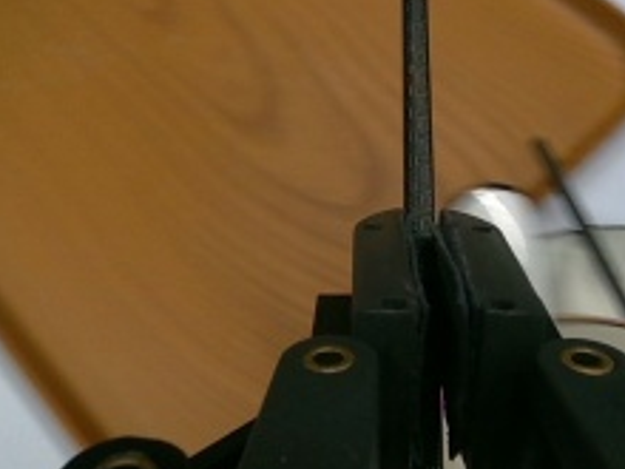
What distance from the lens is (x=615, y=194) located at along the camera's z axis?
0.231 meters

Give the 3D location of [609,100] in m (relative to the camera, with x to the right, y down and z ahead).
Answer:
(0.123, -0.055, 0.245)

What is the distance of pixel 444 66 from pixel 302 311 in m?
0.119

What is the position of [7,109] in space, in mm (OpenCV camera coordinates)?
(-119, -49, 255)

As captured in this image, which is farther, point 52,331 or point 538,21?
point 538,21

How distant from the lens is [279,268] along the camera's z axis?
0.730 feet

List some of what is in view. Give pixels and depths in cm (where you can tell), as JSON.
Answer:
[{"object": "rectangular brown wooden tray", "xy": [123, 112], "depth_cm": 25.2}, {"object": "thin black stick", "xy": [416, 55]}]

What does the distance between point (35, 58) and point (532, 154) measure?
206 millimetres

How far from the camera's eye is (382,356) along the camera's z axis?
7.7 cm

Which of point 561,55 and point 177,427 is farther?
point 561,55

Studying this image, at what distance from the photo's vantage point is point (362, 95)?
0.250 metres

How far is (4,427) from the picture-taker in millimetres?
206

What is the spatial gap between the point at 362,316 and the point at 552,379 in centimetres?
2.4

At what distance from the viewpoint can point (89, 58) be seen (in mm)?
263

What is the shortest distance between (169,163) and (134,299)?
0.179 feet

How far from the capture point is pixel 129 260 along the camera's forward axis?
22.7 cm

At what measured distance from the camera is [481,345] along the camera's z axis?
0.075 m

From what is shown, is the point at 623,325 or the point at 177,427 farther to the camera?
the point at 177,427
